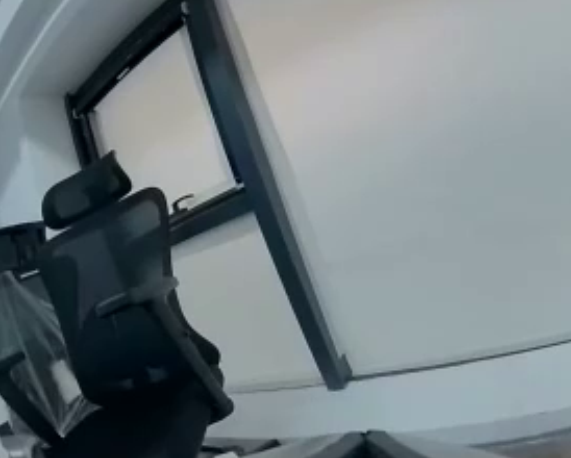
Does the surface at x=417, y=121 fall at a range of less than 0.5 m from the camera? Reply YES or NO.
NO
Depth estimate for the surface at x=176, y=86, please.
1.26 m
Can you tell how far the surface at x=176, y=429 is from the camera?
0.56 m
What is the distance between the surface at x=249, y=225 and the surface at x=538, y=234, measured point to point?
1.00 m
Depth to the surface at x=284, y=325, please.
1.22 m
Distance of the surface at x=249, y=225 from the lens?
1.21 m
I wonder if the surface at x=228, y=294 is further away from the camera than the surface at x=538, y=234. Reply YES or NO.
YES
